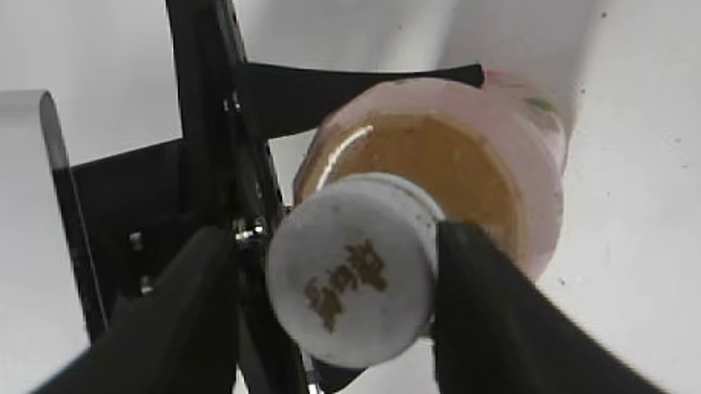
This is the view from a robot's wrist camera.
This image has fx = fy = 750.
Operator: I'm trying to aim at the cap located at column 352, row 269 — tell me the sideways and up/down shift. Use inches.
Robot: 0.1 inches to the right, 0.1 inches up
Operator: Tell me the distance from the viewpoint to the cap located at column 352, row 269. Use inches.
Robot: 4.7 inches
